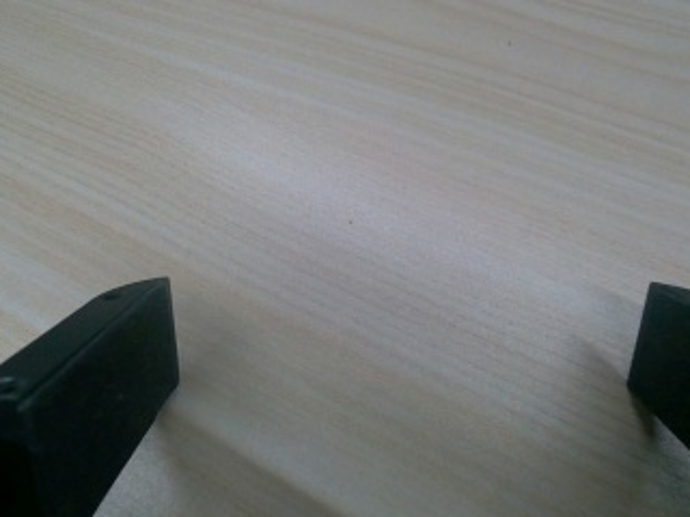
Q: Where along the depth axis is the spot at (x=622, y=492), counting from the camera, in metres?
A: I'd say 0.085 metres.
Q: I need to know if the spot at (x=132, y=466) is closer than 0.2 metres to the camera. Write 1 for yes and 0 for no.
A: 1
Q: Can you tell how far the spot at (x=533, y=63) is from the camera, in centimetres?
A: About 13.6 centimetres from the camera.
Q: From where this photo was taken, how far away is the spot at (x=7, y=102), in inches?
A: Close to 5.2 inches.
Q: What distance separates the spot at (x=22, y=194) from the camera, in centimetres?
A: That's 11.8 centimetres.
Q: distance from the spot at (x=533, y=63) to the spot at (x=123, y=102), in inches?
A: approx 4.7 inches
